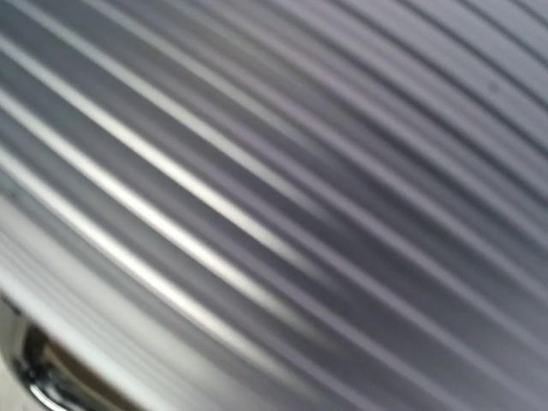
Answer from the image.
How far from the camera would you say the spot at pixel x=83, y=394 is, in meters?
0.091 meters
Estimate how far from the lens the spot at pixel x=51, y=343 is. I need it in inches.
3.5 inches
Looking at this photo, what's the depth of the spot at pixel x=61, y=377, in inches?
3.5 inches
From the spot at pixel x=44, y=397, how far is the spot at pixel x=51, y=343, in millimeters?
12 millimeters
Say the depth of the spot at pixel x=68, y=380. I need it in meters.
0.090 meters
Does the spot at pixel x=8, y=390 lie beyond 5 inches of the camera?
No
